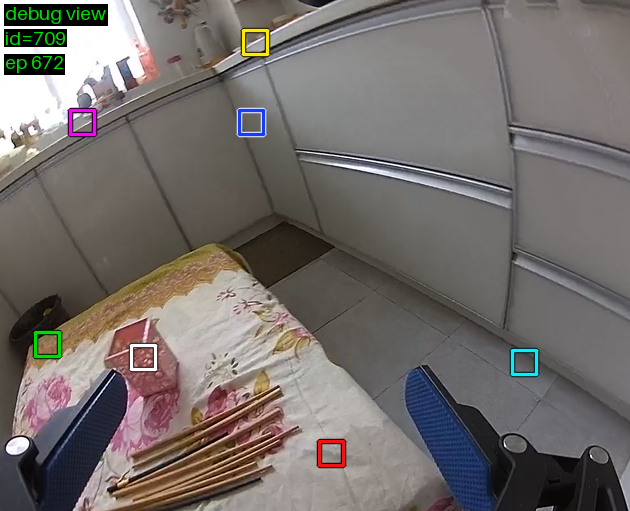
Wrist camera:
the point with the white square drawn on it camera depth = 44.0 centimeters
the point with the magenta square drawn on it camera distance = 135.4 centimeters
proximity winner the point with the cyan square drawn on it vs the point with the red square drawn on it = the point with the red square drawn on it
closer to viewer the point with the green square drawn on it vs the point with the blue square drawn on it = the point with the green square drawn on it
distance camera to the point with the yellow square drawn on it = 84.1 centimeters
